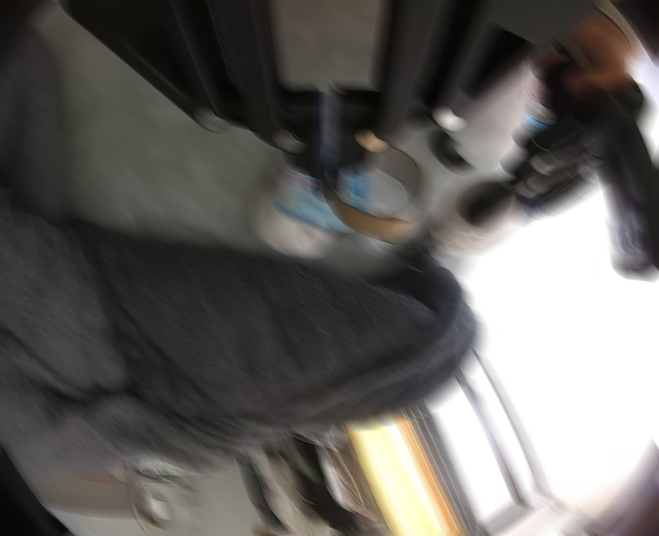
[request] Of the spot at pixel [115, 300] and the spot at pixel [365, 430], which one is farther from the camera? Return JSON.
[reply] {"estimate": "spot at pixel [365, 430]"}
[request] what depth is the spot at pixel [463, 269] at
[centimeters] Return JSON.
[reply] {"estimate_cm": 45.3}
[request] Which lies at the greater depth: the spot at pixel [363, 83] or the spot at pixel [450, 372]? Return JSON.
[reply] {"estimate": "spot at pixel [450, 372]"}
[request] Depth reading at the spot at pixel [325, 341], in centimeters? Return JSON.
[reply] {"estimate_cm": 23.5}
